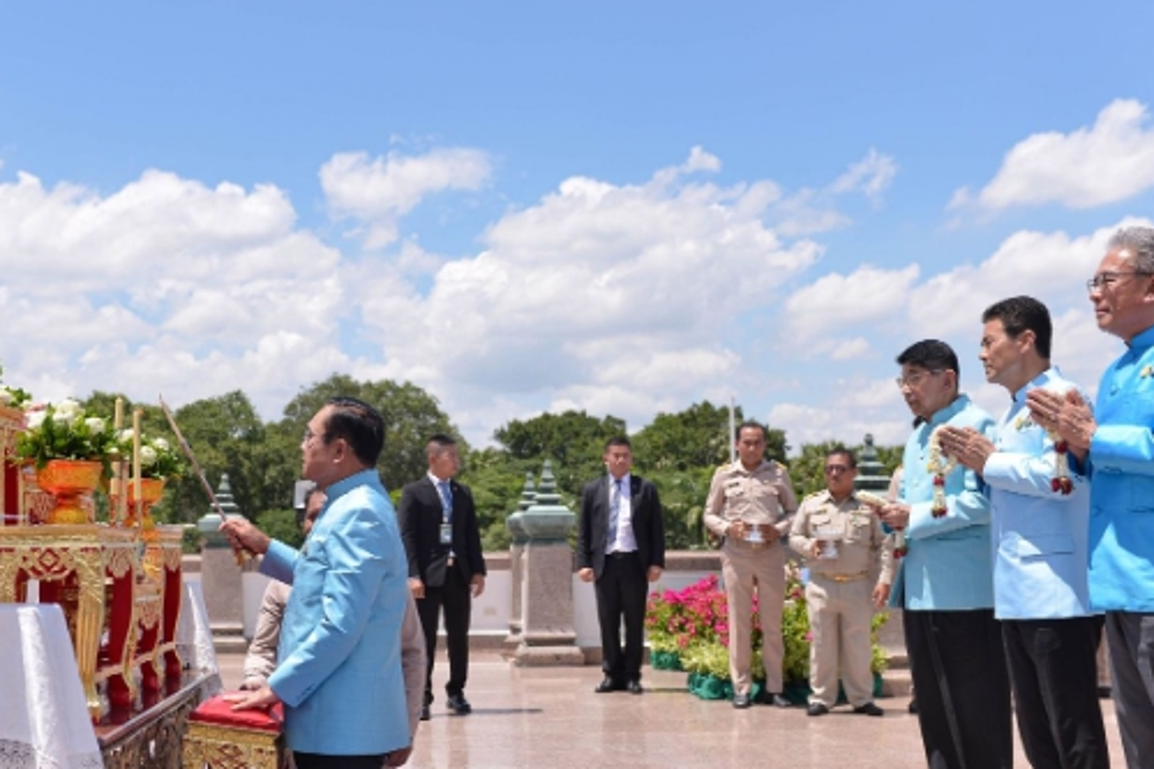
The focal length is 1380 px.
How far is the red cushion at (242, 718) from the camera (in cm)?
423.2
